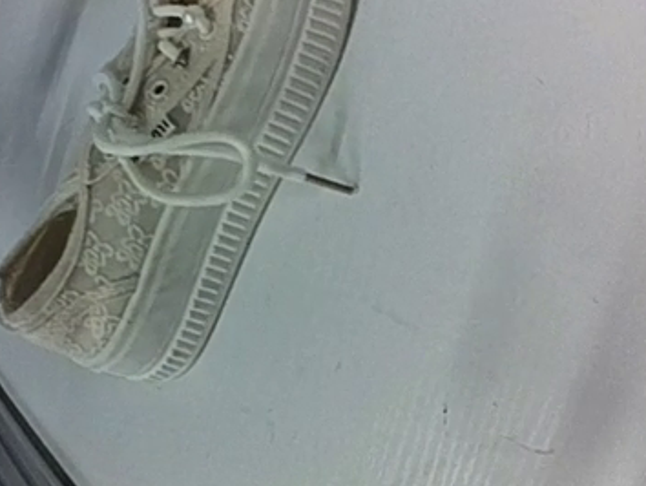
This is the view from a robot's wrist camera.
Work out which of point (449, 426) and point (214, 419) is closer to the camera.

point (449, 426)

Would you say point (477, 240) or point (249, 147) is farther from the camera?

point (249, 147)

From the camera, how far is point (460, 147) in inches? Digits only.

8.2

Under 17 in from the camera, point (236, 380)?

Yes.

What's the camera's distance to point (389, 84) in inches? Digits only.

9.2

